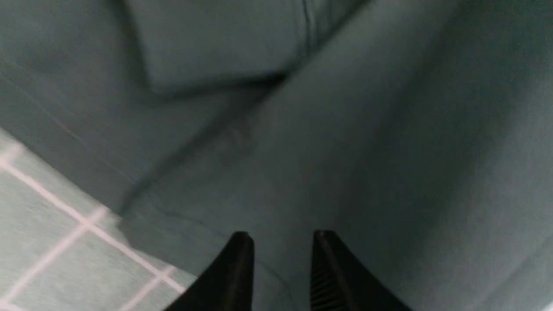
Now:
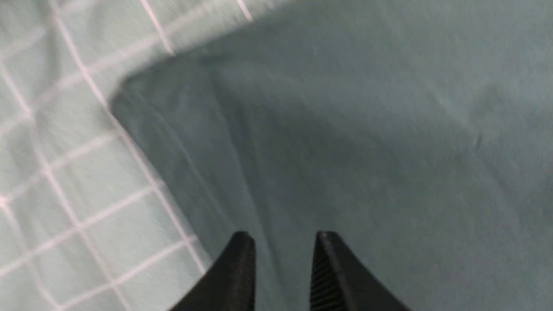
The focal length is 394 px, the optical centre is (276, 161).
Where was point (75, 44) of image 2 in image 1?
out of view
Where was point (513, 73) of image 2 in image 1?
out of view
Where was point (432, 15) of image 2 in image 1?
out of view
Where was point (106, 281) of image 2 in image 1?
out of view
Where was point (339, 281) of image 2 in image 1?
on the gripper
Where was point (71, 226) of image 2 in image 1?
out of view
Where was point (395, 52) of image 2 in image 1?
out of view
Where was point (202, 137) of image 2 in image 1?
out of view
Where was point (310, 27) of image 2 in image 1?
out of view
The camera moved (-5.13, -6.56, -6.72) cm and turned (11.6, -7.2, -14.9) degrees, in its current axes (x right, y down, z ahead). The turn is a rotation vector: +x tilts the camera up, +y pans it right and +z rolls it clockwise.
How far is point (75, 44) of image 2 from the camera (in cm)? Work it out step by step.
Same point in image 1: out of view, so can't triangulate
Depth ≈ 20.4 cm
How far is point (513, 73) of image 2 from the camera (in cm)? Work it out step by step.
Same point in image 1: out of view, so can't triangulate
Depth ≈ 18.4 cm
